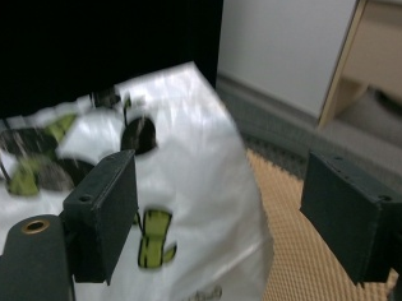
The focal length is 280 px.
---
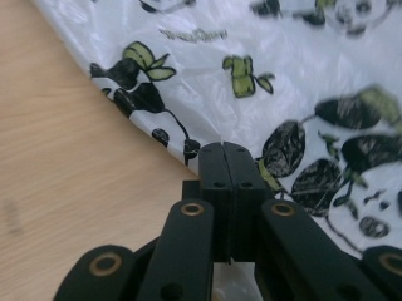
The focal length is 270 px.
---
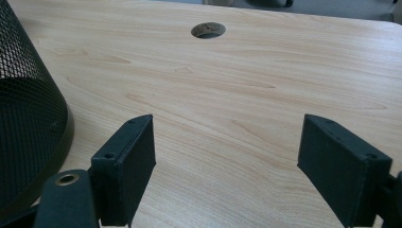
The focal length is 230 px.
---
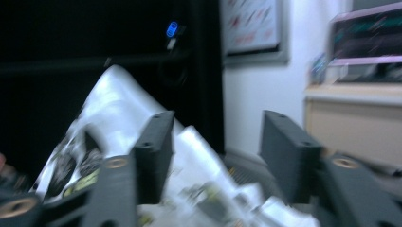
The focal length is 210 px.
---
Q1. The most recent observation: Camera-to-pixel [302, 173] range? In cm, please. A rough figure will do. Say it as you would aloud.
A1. eight centimetres

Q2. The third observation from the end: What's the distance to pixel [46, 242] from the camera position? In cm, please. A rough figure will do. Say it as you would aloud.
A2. twelve centimetres

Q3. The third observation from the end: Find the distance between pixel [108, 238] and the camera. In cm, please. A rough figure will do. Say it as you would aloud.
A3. twelve centimetres

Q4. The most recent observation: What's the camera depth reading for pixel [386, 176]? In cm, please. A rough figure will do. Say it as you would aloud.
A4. one hundred fifty-four centimetres

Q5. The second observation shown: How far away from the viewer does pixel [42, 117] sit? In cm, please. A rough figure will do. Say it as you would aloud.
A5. fifteen centimetres

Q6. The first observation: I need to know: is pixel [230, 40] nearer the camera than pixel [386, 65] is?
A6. no

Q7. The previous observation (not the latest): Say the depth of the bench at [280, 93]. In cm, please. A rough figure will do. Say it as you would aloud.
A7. twenty-three centimetres

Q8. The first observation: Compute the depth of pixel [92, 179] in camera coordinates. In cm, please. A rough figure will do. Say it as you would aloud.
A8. eight centimetres

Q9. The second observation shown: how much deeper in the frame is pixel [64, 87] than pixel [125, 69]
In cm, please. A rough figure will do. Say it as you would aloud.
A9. four centimetres

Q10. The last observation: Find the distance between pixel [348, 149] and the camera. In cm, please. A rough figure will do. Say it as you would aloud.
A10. one hundred thirty-two centimetres

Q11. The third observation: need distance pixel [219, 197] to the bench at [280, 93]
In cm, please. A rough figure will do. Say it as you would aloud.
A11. twelve centimetres

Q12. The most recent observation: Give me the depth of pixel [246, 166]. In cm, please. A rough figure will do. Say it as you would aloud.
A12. one hundred ninety-one centimetres

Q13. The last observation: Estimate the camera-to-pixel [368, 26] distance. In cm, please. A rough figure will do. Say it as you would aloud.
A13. one hundred forty centimetres

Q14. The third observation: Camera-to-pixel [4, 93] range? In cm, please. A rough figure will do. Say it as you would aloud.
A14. fifteen centimetres

